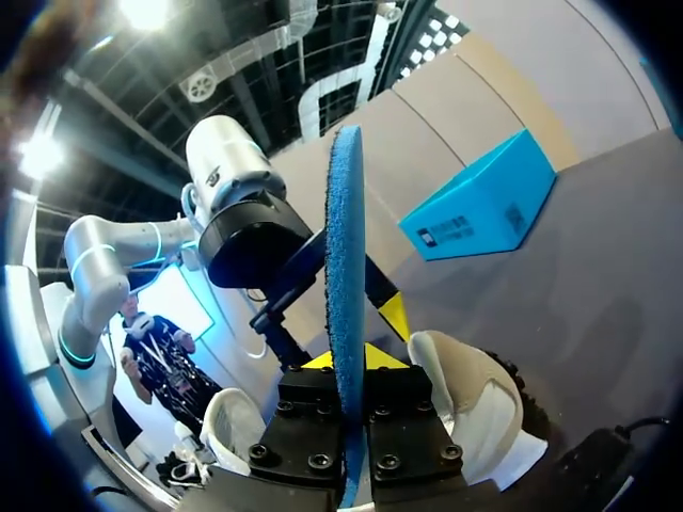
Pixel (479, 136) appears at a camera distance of 153.8 cm.
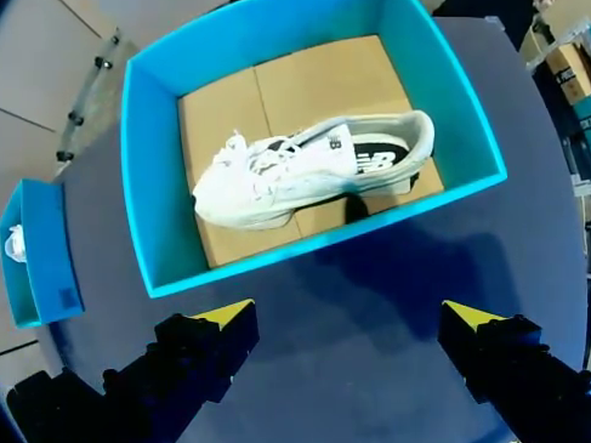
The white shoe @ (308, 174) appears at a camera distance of 23.0 cm.
